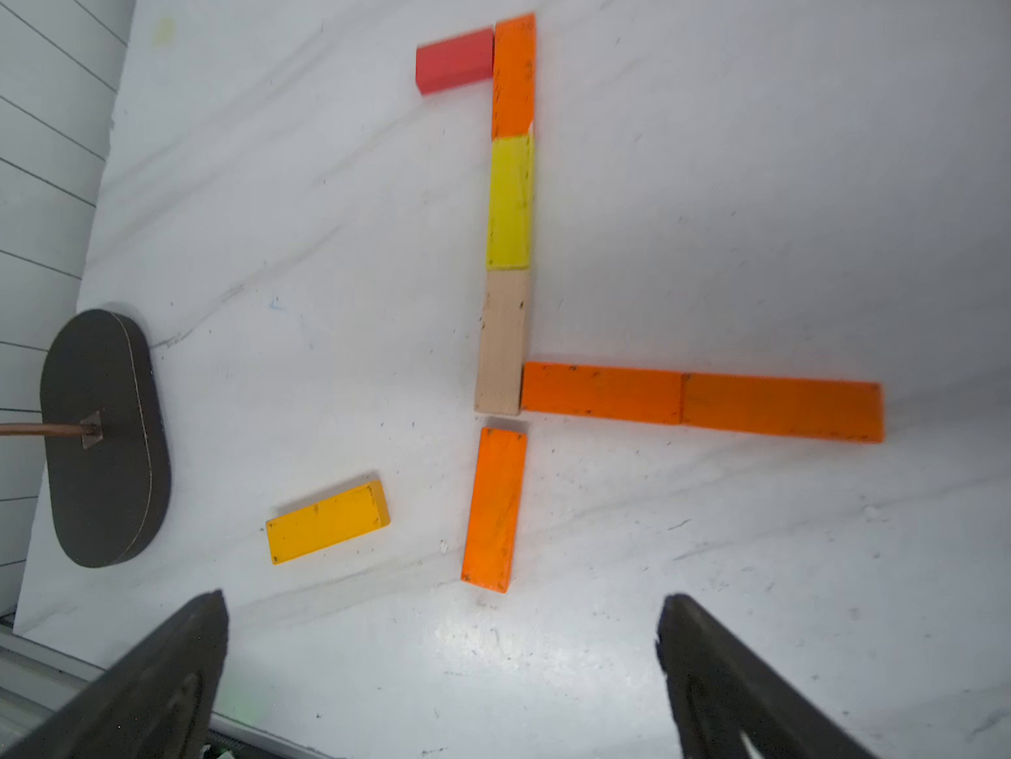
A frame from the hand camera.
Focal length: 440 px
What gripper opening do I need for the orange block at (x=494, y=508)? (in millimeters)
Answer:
approximately 29 mm
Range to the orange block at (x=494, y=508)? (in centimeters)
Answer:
approximately 26.9 cm
